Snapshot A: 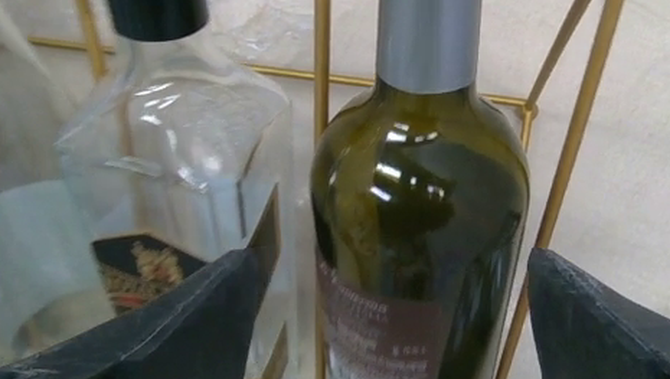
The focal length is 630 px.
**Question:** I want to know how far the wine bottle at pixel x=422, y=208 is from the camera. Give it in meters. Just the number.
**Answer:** 0.183

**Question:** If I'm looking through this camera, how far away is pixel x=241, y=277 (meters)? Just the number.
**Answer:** 0.135

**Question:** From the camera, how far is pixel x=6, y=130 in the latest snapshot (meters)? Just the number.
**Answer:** 0.228

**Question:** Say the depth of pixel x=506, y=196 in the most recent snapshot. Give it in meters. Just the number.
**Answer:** 0.188

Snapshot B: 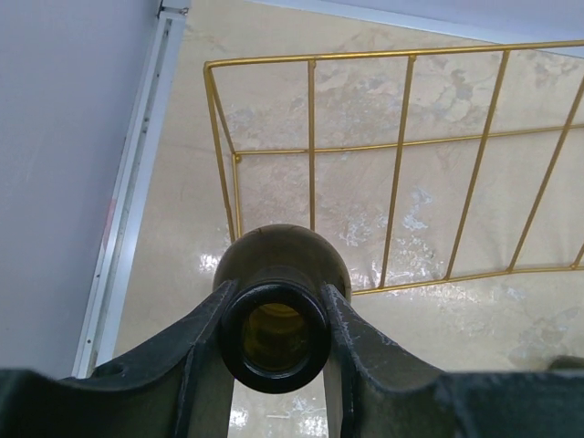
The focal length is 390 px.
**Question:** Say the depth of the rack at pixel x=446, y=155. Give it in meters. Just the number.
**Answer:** 0.529

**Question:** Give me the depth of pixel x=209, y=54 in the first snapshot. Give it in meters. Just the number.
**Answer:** 0.202

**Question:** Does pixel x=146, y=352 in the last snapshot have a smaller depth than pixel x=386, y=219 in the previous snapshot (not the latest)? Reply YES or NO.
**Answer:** YES

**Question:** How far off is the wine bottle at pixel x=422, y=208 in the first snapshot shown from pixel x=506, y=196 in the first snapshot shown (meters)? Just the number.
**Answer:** 0.027

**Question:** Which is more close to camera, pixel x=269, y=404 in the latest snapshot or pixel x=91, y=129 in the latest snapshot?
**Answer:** pixel x=269, y=404 in the latest snapshot

